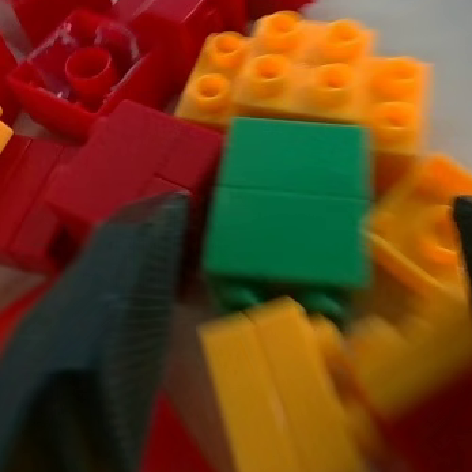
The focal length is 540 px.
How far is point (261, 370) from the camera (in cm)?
9.7
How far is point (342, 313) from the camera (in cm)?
11.0
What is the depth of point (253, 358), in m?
0.098
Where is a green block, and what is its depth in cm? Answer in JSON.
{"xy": [272, 154], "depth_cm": 12.3}
